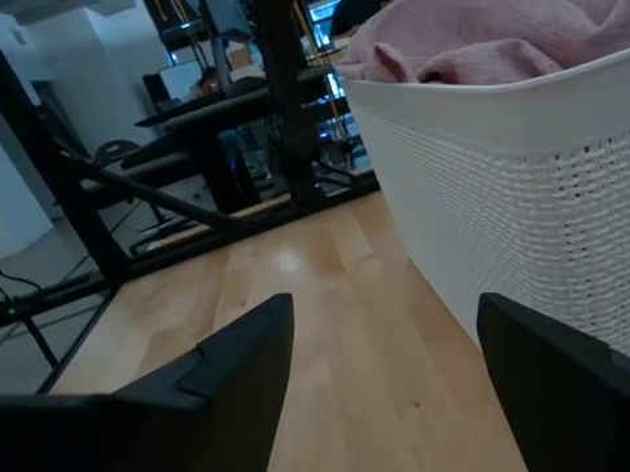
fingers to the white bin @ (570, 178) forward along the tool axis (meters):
0.07
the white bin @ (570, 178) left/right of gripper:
right
